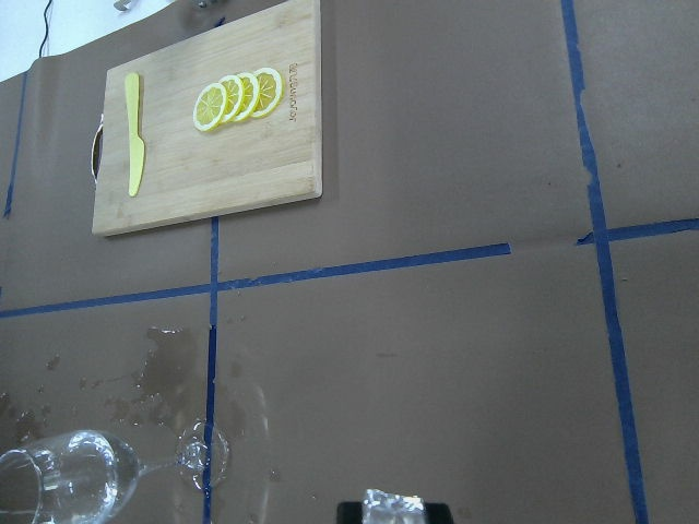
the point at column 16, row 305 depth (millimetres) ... 716
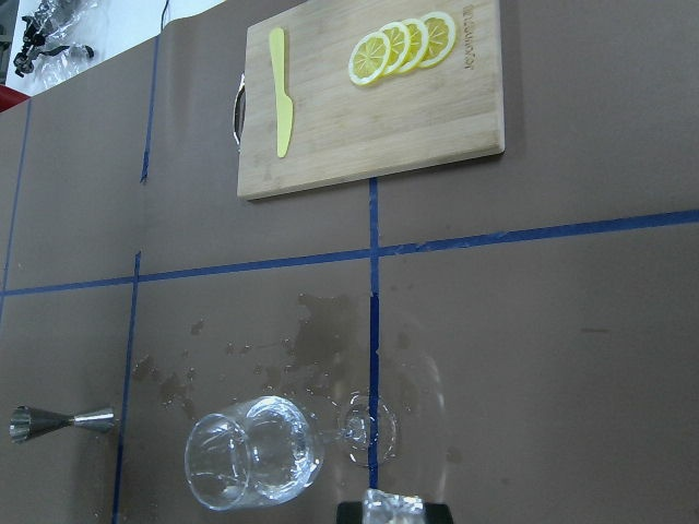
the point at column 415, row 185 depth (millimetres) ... 519
